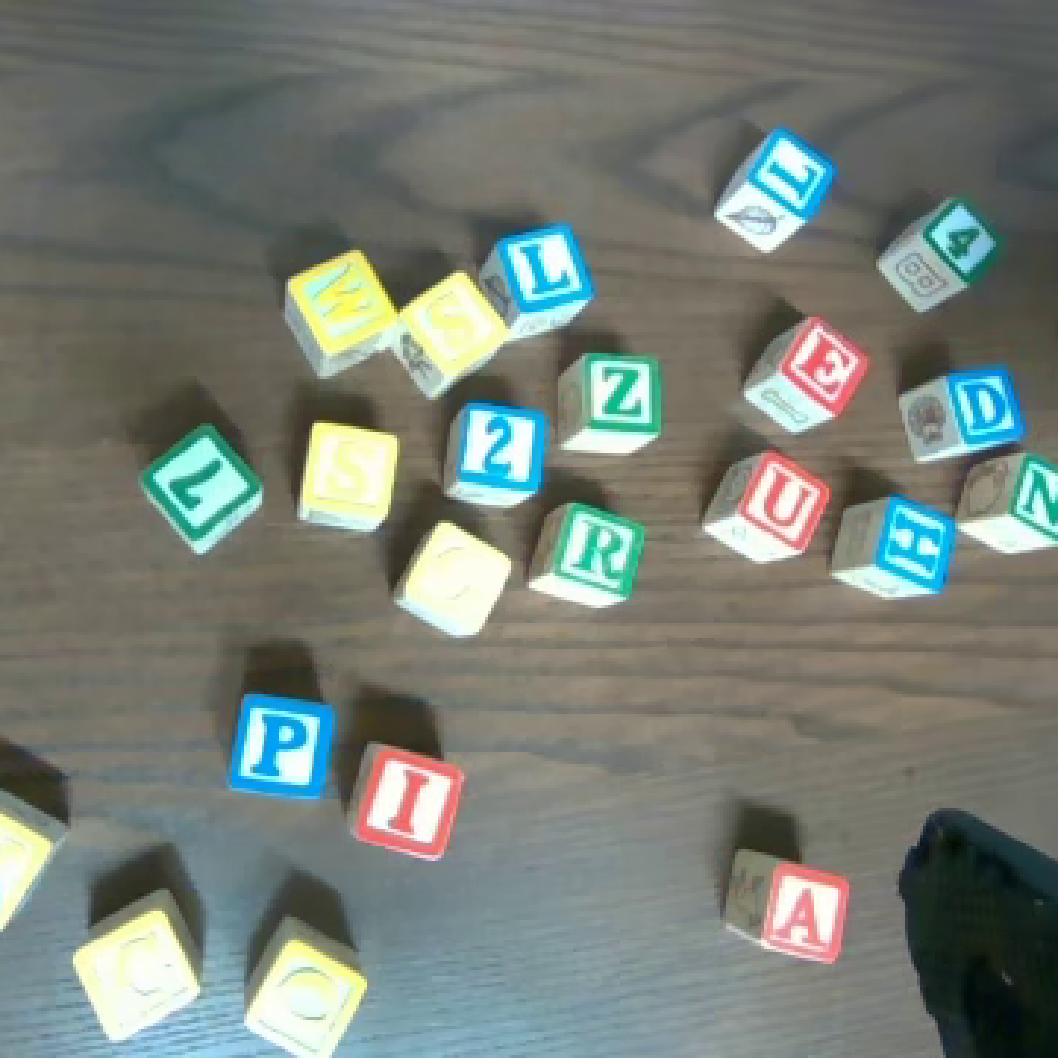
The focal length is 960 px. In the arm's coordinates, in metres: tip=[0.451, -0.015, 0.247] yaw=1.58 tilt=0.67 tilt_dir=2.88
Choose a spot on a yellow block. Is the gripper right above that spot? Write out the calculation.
Yellow block: pixel (133, 968)
Spot straight below the gripper: (292, 760)
Offset right in the image: about -0.047 m
Offset up in the image: about -0.062 m
Image right, in the arm's axes = (cos(yaw), sin(yaw)) = (cos(1.58), sin(1.58)) = (-0.009, 1.000)
Image up, in the arm's axes = (-sin(yaw), cos(yaw)) = (-1.000, -0.009)
Move = offset right * image right + offset up * image up = -0.047 * (-0.009, 1.000) + (-0.062) * (-1.000, -0.009) = (0.062, -0.046) m
Target = tip + move = (0.451, -0.015) + (0.062, -0.046) = (0.513, -0.061) m
Distance to move = sqrt(0.062^2 + (-0.046)^2) = 0.077 m
Lined up (within 0.02 m)? 0.077 >= 0.02, so no
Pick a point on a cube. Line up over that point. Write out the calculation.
Cube: pixel (774, 192)
Spot straight below the gripper: (292, 760)
Offset right in the image: about 0.182 m
Offset up in the image: about 0.220 m
Image right, in the arm's axes = (cos(yaw), sin(yaw)) = (cos(1.58), sin(1.58)) = (-0.009, 1.000)
Image up, in the arm's axes = (-sin(yaw), cos(yaw)) = (-1.000, -0.009)
Move = offset right * image right + offset up * image up = 0.182 * (-0.009, 1.000) + 0.220 * (-1.000, -0.009) = (-0.222, 0.180) m
Target = tip + move = (0.451, -0.015) + (-0.222, 0.180) = (0.229, 0.165) m
Distance to move = sqrt((-0.222)^2 + 0.180^2) = 0.286 m
Lined up before moving (within 0.02 m)? 0.286 >= 0.02, so no
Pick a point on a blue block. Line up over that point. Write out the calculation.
Blue block: pixel (286, 724)
Spot straight below the gripper: (292, 760)
Offset right in the image: about -0.002 m
Offset up in the image: about 0.012 m
Image right, in the arm's axes = (cos(yaw), sin(yaw)) = (cos(1.58), sin(1.58)) = (-0.009, 1.000)
Image up, in the arm's axes = (-sin(yaw), cos(yaw)) = (-1.000, -0.009)
Move = offset right * image right + offset up * image up = -0.002 * (-0.009, 1.000) + 0.012 * (-1.000, -0.009) = (-0.012, -0.002) m
Target = tip + move = (0.451, -0.015) + (-0.012, -0.002) = (0.439, -0.017) m
Distance to move = sqrt((-0.012)^2 + (-0.002)^2) = 0.012 m
Lined up before moving (within 0.02 m)? 0.012 < 0.02, so yes
